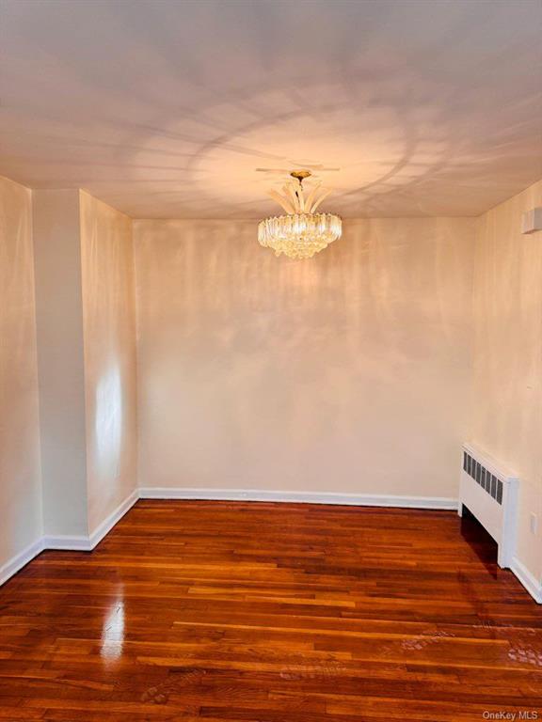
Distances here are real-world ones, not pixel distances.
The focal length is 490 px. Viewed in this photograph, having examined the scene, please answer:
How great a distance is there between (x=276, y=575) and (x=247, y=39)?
285cm

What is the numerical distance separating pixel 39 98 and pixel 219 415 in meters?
2.93

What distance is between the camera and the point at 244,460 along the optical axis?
172 inches

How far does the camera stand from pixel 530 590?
114 inches

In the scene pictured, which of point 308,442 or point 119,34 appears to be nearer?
point 119,34

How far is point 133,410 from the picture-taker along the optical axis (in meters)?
4.29

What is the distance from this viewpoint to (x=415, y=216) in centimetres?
404

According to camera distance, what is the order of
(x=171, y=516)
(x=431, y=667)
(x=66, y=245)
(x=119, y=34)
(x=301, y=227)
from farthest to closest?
(x=171, y=516)
(x=66, y=245)
(x=301, y=227)
(x=431, y=667)
(x=119, y=34)

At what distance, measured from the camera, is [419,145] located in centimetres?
235

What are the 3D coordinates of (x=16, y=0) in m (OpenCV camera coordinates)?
(-0.66, -0.94, 1.28)

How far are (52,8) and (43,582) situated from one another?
2.99 metres

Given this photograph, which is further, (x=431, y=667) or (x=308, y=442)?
(x=308, y=442)

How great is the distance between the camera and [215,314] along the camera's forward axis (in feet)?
14.0

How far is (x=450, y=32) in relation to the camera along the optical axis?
1418mm

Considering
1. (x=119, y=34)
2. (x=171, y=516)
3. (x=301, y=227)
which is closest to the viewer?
(x=119, y=34)

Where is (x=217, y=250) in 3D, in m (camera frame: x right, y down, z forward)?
(-0.46, -0.95, 4.23)

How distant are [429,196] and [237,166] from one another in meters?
1.42

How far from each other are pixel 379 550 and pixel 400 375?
145 cm

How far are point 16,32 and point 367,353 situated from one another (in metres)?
3.31

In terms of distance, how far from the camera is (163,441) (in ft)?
14.4

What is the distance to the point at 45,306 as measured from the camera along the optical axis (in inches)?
130

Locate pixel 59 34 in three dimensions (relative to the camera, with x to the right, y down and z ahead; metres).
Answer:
(-0.62, -0.96, 1.44)

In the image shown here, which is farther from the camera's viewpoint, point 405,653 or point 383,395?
point 383,395
